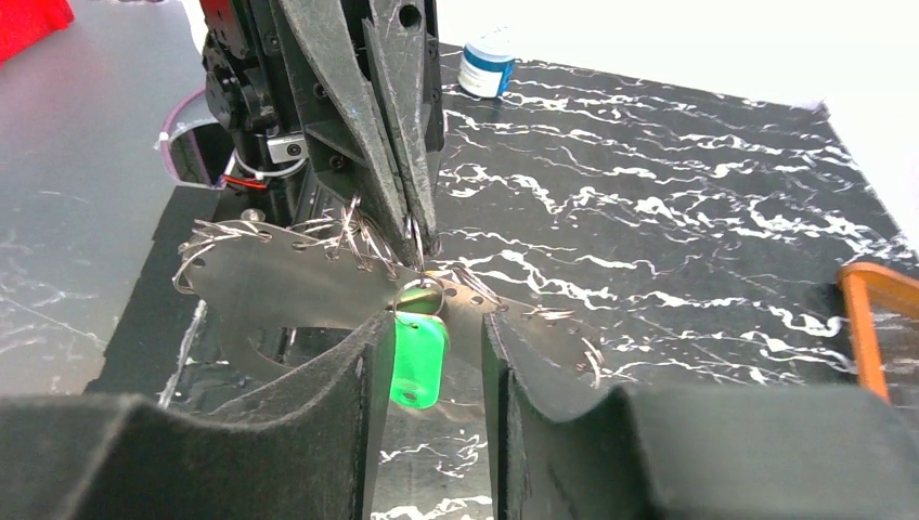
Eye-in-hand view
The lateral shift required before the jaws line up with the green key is 4 millimeters left.
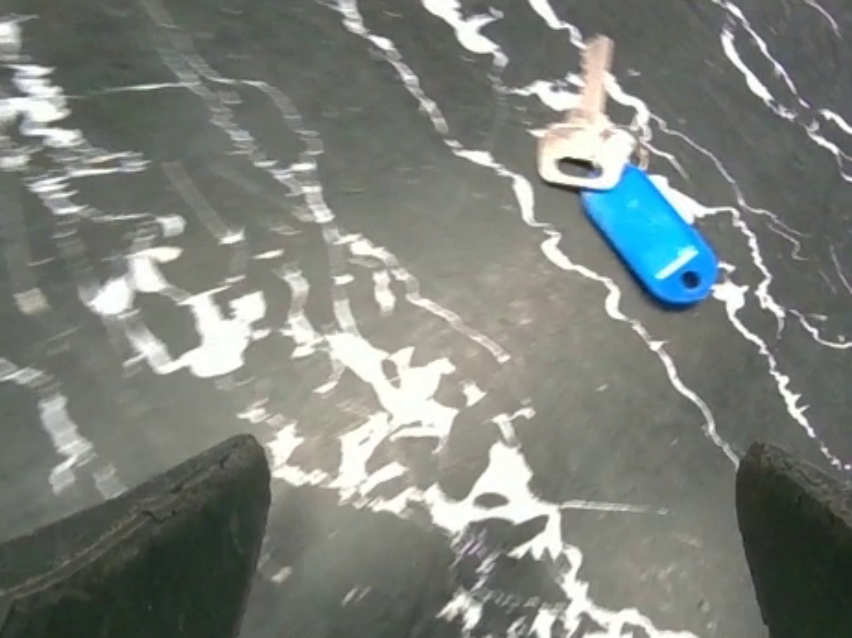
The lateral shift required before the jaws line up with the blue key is 45 millimeters right.
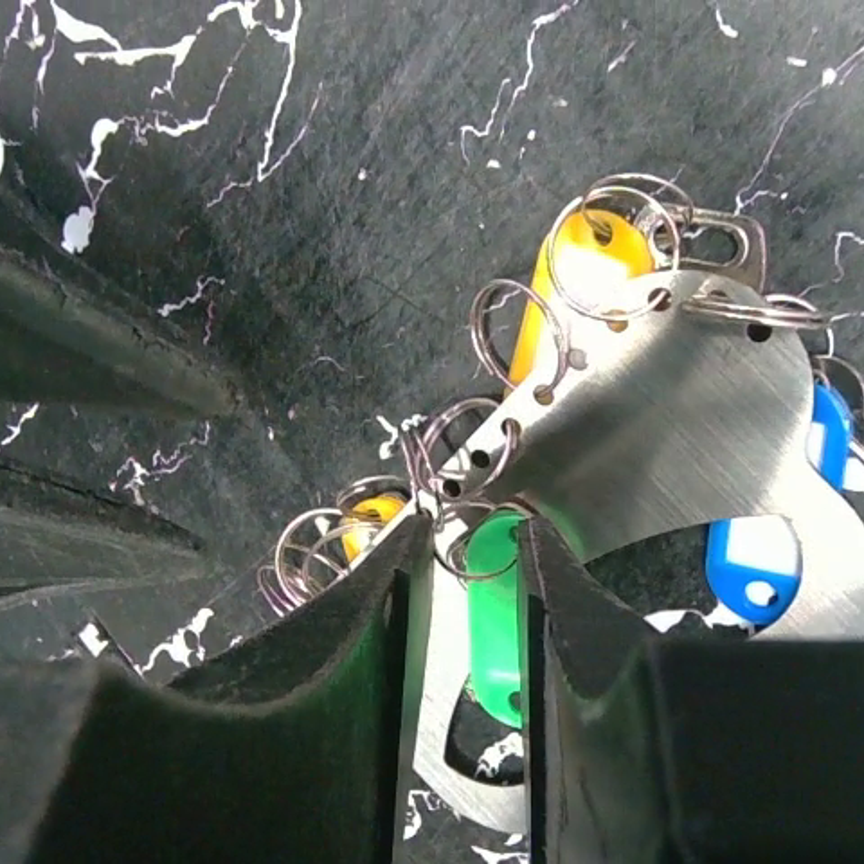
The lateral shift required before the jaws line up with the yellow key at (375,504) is 24 millimeters left.
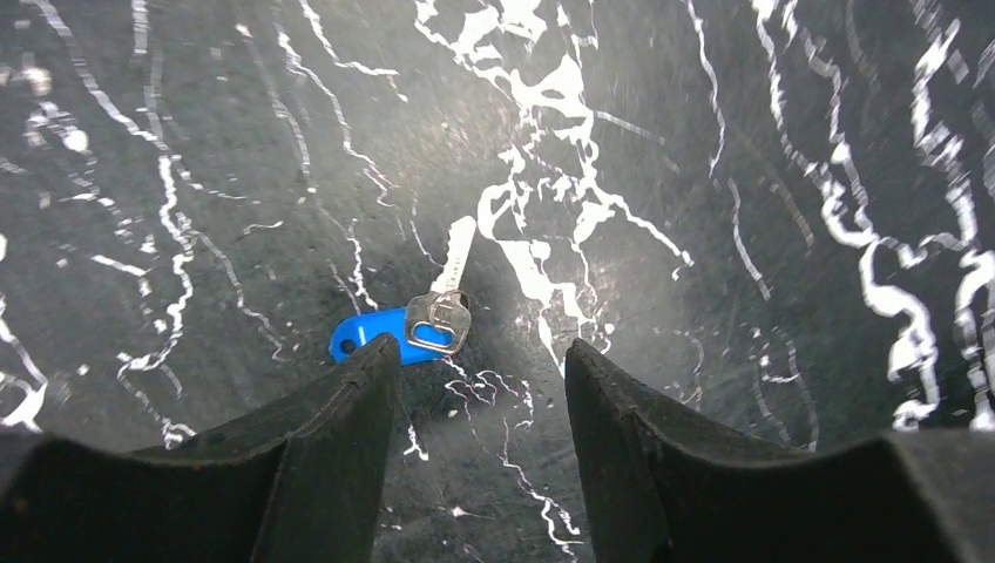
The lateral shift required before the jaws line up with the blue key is 46 millimeters left.
